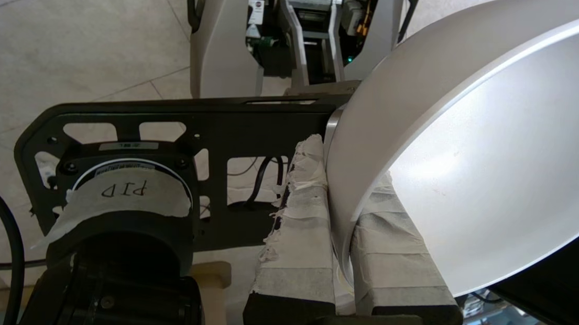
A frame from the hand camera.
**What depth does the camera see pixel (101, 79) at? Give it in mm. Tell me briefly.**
The estimated depth of pixel (101, 79) from the camera is 1102 mm.

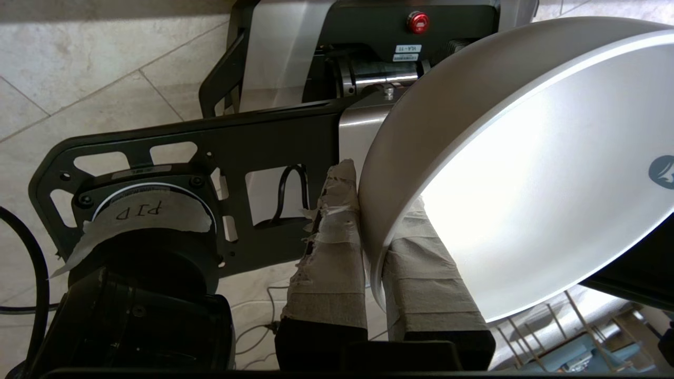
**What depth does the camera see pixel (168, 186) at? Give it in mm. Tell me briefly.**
The estimated depth of pixel (168, 186) from the camera is 253 mm.

